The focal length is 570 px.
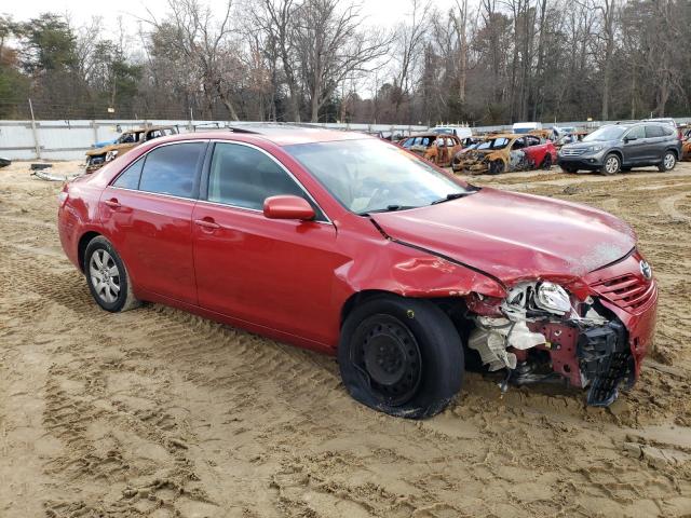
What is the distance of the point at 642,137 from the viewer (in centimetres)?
1781

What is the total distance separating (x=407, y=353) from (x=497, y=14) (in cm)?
6056

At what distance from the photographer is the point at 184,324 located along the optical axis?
4.77 metres

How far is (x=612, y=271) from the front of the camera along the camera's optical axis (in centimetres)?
305

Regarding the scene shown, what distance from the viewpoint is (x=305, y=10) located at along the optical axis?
40250 millimetres

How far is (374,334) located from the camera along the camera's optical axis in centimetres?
319

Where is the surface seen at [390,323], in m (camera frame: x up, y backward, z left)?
(-0.35, -3.13, -0.24)

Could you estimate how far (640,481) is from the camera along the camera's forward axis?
8.66 feet

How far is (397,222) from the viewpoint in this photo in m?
3.28

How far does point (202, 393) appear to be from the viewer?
11.8 feet

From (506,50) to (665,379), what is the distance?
196 feet

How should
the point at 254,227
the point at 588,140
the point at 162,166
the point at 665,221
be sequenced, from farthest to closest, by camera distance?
the point at 588,140
the point at 665,221
the point at 162,166
the point at 254,227

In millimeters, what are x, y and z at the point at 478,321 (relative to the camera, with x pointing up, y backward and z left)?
(-328, -3029, -705)

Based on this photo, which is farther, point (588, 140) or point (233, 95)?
point (233, 95)

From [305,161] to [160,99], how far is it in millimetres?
43253

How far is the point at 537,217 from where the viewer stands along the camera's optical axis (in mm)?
3492

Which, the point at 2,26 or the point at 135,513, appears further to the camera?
the point at 2,26

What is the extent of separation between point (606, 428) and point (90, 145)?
98.9 feet

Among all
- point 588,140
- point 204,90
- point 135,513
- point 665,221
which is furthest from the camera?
point 204,90

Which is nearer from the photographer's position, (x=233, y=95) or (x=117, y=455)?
(x=117, y=455)

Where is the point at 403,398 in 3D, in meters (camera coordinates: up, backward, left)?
(-0.77, -3.17, -0.32)

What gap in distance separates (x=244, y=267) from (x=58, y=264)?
14.2ft

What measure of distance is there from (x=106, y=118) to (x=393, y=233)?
110 ft
